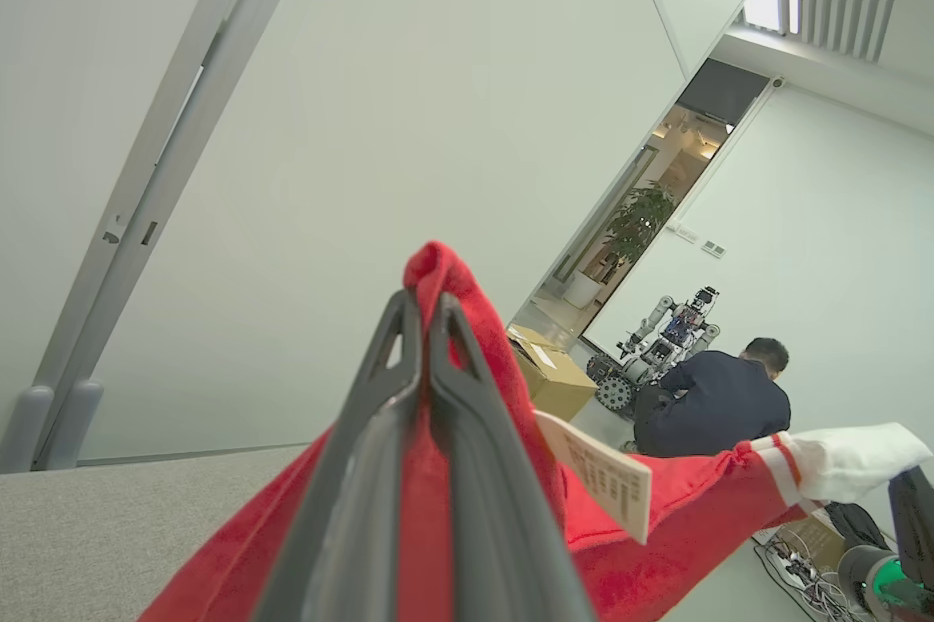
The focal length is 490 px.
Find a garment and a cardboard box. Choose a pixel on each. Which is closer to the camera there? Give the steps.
Garment: at (730, 410), depth ≈ 207.7 cm
Cardboard box: at (561, 388), depth ≈ 140.2 cm
Comparison: 140.2 < 207.7
Closer to the camera: cardboard box
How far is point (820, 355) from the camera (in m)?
3.045
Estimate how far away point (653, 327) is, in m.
3.225
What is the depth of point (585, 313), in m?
4.061
